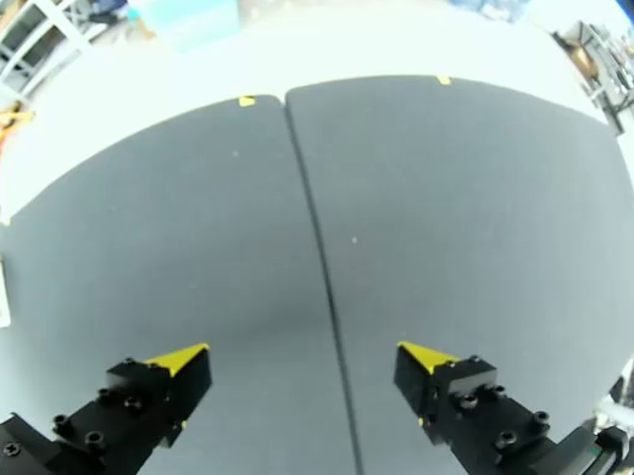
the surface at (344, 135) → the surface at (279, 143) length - 6.9 centimeters
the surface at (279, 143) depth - 26.0 centimeters
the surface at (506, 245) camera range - 25.0 centimeters
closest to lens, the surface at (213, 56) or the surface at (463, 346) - The surface at (463, 346)
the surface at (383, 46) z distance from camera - 30.3 centimeters
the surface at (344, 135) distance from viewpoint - 26.4 centimeters
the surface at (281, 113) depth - 26.7 centimeters
